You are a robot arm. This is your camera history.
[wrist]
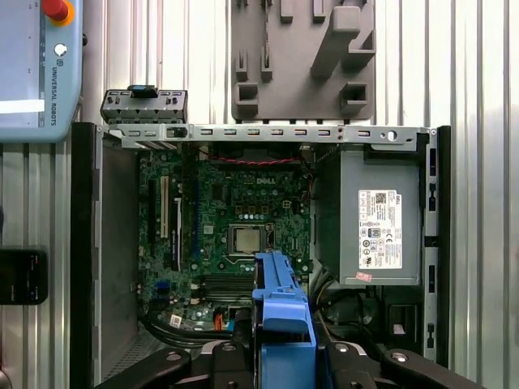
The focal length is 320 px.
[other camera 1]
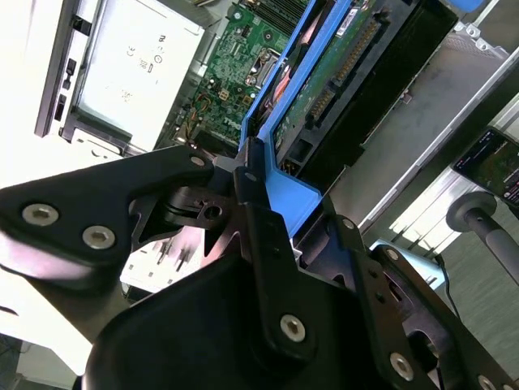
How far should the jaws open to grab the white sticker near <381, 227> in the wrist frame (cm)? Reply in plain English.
Close to 4.1 cm.
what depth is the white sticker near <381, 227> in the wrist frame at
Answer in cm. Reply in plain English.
31.4 cm.
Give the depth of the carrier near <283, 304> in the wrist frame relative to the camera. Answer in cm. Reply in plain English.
It's about 13.0 cm away.
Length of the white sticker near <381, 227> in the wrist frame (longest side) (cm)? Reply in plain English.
Around 7.7 cm long.
